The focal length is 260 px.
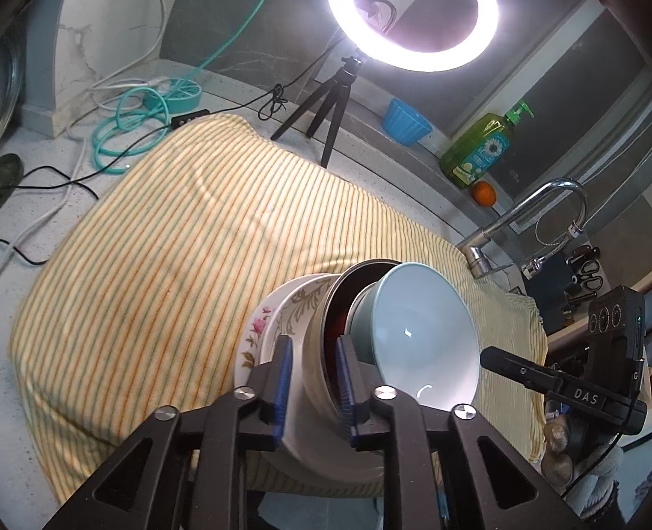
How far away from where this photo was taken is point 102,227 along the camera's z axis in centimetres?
19.0

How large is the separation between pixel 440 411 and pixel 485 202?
0.676 m

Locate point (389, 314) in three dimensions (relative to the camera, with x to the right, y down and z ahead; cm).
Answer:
(4.1, 3.2, 16.4)

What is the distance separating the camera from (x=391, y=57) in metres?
0.302

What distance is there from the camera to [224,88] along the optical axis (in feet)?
1.425

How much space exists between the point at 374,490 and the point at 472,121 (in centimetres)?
75.6

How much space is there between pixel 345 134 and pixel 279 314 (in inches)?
17.50

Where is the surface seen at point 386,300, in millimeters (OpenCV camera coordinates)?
(38, 22, 161)

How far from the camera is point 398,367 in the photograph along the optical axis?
0.502ft

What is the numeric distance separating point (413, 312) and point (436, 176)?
0.484 m

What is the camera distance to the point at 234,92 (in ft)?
1.455

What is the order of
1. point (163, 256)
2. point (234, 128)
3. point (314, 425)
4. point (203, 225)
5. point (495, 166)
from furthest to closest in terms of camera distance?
point (495, 166) → point (234, 128) → point (203, 225) → point (163, 256) → point (314, 425)

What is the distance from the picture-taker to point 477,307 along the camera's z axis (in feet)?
1.448

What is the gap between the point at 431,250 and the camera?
0.447 m

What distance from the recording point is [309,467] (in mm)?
136

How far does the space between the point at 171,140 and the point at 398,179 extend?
1.524 feet

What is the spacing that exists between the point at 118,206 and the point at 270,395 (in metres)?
0.262

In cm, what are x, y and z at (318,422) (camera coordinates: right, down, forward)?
(-0.4, 10.9, 15.9)

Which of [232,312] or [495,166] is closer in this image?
[232,312]

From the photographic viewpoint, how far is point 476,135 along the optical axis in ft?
1.560

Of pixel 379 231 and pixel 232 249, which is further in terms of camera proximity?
pixel 379 231

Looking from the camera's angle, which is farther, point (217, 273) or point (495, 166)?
point (495, 166)

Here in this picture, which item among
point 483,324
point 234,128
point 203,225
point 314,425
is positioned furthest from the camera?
point 483,324
